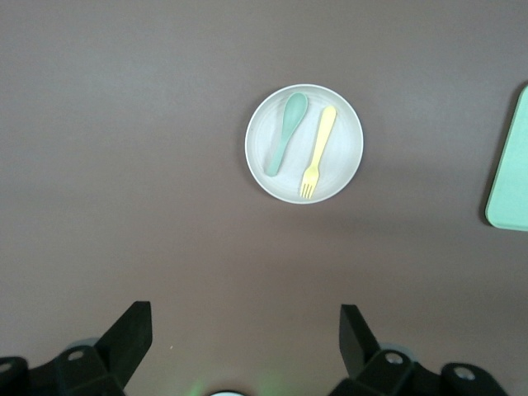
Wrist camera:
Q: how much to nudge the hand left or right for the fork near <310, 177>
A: right: 8.7 centimeters
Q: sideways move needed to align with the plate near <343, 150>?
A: right: 14.4 centimeters
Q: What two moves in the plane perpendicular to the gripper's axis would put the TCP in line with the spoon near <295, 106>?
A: right: 5.8 centimeters, up: 18.6 centimeters
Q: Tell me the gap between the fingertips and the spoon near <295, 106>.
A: 43.0 centimeters
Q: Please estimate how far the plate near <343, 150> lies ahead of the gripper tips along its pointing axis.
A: 40.7 centimeters
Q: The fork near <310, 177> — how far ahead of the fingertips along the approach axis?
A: 40.8 centimeters
